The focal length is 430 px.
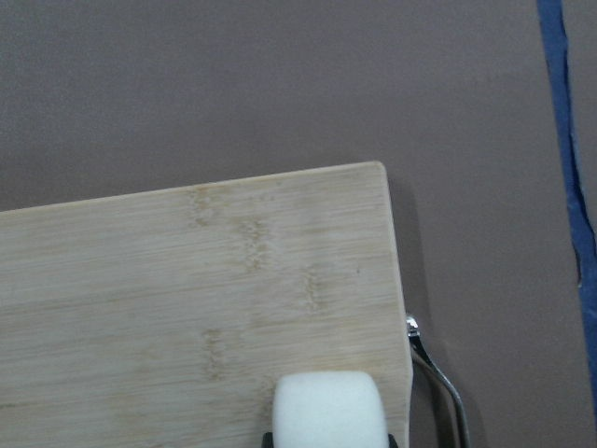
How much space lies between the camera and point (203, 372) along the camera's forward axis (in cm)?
15.9

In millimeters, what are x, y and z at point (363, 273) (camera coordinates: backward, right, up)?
(-157, 23, -17)

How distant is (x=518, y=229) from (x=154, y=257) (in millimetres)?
142

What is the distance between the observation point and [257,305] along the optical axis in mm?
158

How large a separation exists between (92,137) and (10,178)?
38mm

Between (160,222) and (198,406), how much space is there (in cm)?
6.9

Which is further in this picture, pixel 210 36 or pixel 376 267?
pixel 210 36

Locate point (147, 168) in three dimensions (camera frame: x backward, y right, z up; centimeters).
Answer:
(-17.7, -6.2, 2.4)

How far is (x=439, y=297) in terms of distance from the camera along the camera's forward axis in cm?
17.4

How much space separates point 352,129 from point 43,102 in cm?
12.7

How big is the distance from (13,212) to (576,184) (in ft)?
0.72

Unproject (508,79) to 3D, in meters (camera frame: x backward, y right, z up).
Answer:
(-0.174, 0.084, 0.059)

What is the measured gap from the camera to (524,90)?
0.17 metres

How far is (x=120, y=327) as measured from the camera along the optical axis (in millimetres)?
160

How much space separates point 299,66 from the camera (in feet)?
0.58

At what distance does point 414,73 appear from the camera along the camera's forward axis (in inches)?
6.88

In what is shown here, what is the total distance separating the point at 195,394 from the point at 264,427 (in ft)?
0.09

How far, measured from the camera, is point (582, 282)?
173 millimetres

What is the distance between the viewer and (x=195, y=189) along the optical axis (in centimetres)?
15.9
